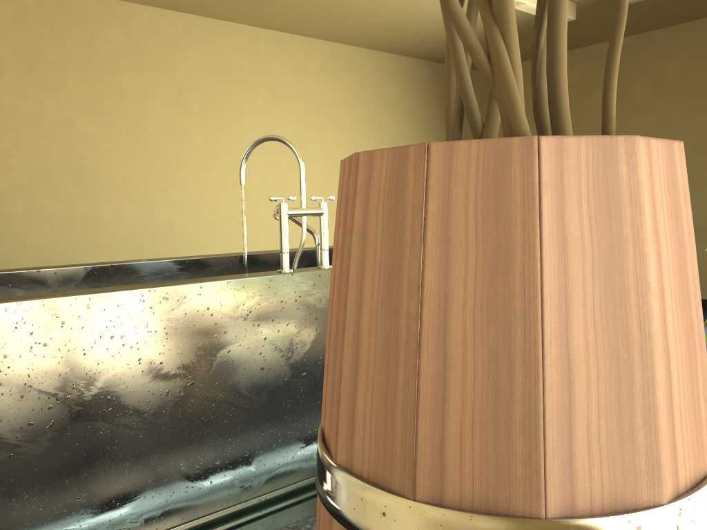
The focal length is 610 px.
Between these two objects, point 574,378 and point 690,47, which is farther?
point 690,47

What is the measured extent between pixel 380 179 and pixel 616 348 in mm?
129

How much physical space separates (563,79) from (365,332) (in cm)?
17

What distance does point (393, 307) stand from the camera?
28 centimetres

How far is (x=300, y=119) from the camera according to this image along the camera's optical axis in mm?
6018

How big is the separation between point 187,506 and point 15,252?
3.42 meters

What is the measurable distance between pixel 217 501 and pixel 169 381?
415mm

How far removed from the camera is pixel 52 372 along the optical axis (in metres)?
1.53

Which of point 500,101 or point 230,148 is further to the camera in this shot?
point 230,148

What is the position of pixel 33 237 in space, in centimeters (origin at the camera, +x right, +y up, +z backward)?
(-238, 14, -454)

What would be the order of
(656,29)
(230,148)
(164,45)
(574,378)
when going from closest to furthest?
(574,378)
(164,45)
(230,148)
(656,29)

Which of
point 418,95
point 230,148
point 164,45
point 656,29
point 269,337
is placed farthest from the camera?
point 418,95

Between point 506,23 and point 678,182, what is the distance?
113 mm

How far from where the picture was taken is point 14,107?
443 cm

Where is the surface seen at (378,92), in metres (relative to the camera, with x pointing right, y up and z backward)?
(0.27, 1.78, -6.65)

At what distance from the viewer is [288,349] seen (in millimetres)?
1986

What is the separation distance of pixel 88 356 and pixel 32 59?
375cm

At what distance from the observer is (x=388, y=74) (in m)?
6.73

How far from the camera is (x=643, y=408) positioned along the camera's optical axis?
26 cm

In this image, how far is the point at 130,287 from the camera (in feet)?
5.50

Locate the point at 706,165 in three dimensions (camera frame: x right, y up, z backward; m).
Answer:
(3.36, 0.86, -5.82)

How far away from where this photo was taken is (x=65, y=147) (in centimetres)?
466

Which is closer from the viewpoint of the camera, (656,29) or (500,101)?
(500,101)
